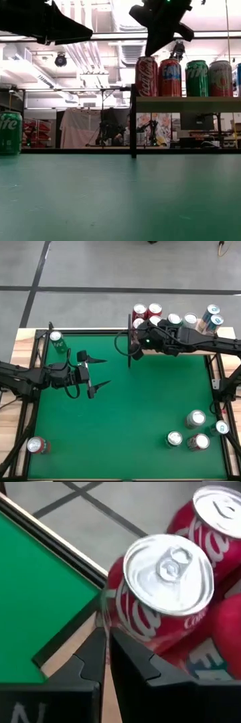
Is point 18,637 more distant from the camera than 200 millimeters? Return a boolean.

True

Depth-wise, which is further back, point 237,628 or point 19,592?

Point 19,592.

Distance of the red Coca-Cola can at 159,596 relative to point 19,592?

336 millimeters.

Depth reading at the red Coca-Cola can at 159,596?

120 millimeters.

